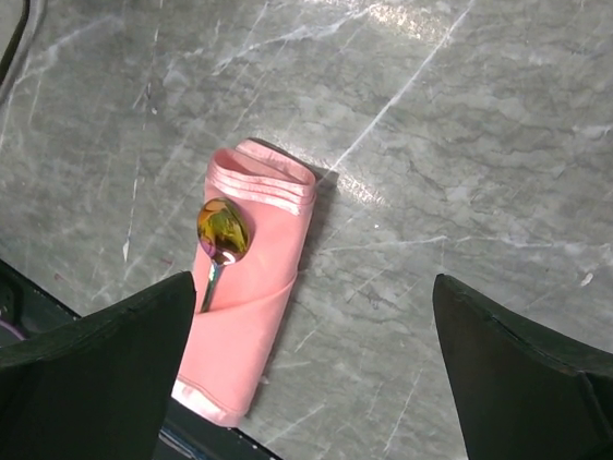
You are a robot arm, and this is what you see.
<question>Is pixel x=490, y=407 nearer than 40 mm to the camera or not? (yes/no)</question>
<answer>No.</answer>
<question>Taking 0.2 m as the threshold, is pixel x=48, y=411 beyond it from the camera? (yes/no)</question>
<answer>No.</answer>
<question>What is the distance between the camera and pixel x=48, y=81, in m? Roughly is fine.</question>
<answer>0.40 m.</answer>
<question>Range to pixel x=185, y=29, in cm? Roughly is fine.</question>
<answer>32 cm.</answer>
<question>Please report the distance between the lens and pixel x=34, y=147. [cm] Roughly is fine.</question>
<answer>43 cm.</answer>
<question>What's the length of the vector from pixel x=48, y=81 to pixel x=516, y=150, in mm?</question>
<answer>397 mm.</answer>
